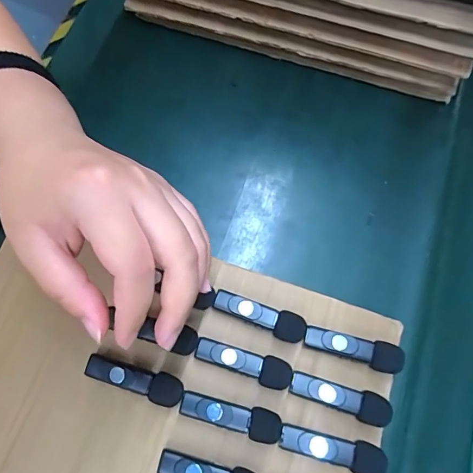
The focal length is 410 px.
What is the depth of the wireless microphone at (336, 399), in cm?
26.7
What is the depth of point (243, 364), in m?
0.27
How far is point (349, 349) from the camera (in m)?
0.27
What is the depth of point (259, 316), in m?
0.28
